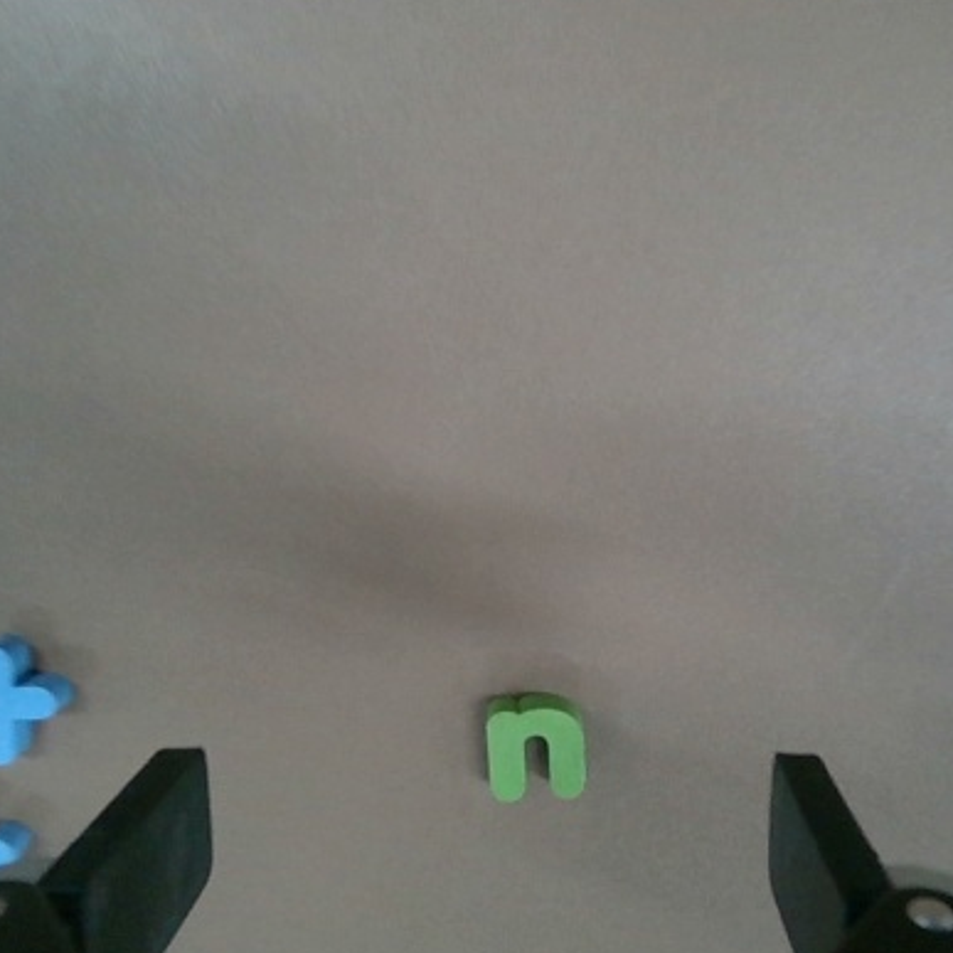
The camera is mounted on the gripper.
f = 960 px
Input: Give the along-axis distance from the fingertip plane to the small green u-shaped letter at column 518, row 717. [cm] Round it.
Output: 6cm.
